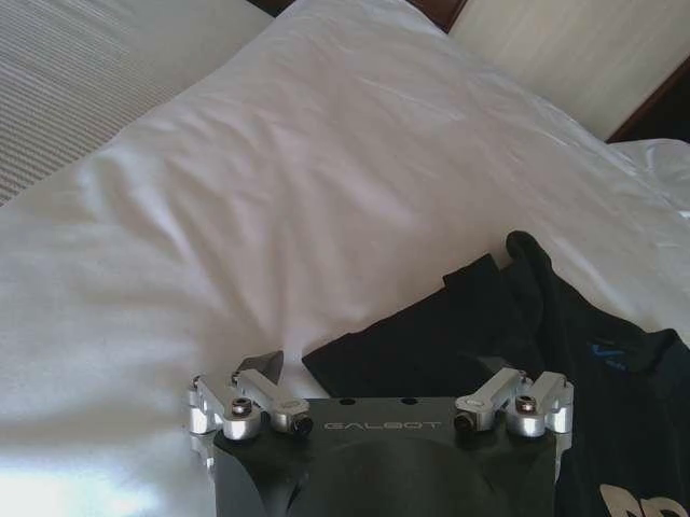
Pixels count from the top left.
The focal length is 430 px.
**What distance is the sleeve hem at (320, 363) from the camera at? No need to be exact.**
approx. 8 in

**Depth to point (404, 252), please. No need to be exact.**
approx. 13 in

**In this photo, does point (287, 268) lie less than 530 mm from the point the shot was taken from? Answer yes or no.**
yes

